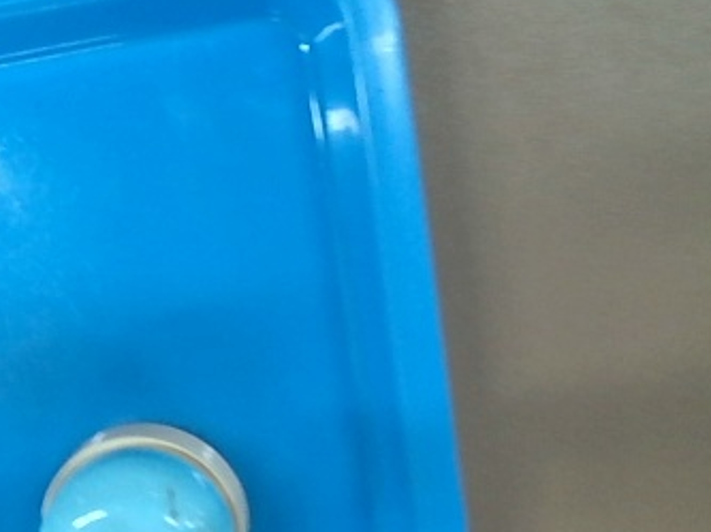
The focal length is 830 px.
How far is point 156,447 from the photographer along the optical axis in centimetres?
24.0

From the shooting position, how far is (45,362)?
25.1 centimetres

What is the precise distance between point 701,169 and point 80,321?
19.2cm

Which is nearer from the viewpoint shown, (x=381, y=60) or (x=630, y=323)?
(x=381, y=60)

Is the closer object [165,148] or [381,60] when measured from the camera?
[381,60]

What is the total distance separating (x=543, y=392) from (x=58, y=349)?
0.151 meters

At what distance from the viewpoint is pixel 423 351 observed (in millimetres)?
226

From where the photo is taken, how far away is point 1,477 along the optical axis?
25.5 centimetres

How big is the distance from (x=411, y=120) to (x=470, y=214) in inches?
1.78

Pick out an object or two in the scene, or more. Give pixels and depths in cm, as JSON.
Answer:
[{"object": "blue tray", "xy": [411, 195], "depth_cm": 22.2}]

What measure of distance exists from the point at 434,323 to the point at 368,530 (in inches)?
3.07

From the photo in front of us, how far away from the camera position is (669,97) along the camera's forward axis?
253 millimetres

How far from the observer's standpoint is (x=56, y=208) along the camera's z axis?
245 mm

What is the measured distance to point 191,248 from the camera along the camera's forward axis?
0.814 ft

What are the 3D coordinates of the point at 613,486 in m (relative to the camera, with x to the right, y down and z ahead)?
(0.079, 0.069, 0.267)

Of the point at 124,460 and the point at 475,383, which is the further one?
the point at 475,383

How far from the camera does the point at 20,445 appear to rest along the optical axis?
0.254 meters

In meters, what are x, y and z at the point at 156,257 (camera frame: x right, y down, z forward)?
(-0.061, -0.003, 0.248)
